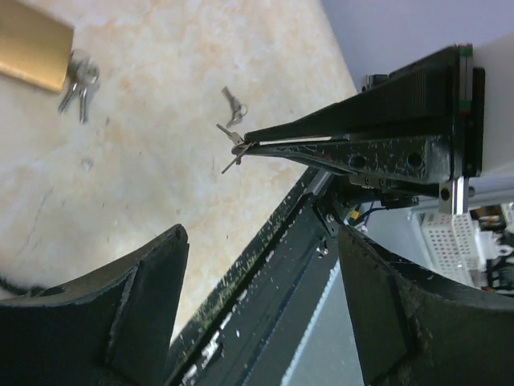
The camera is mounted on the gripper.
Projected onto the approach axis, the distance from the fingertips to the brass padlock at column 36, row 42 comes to 13.8cm.
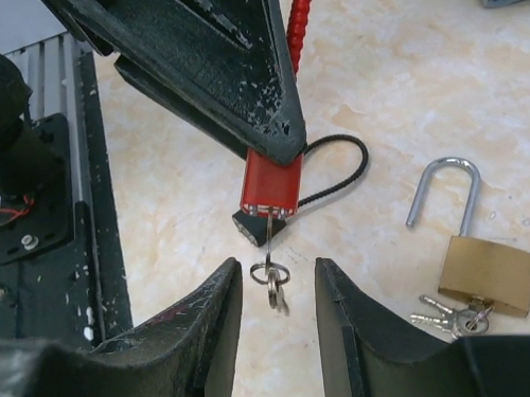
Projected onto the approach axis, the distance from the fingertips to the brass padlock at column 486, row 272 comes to 6.7cm.
